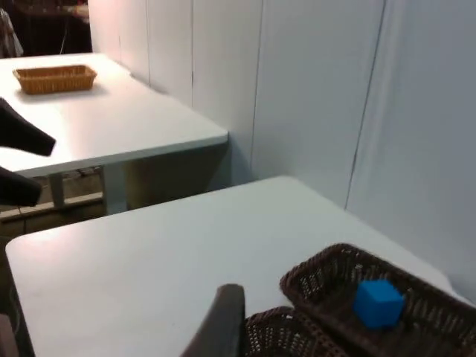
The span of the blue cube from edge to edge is 7 cm.
